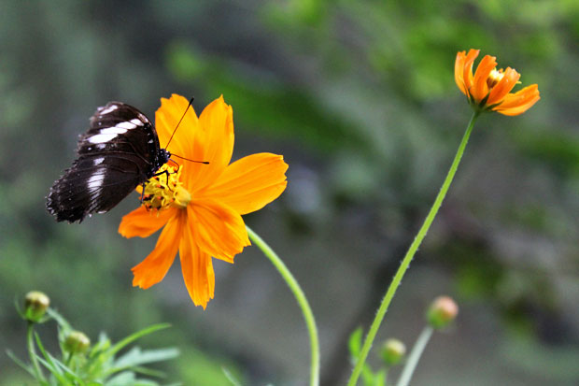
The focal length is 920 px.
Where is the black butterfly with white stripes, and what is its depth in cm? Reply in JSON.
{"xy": [107, 164], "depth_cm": 26.4}
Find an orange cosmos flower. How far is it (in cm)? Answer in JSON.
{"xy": [201, 197], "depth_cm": 26.3}
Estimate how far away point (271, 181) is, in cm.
24.2
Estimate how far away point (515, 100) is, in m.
0.238
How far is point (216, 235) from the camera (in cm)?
24.6
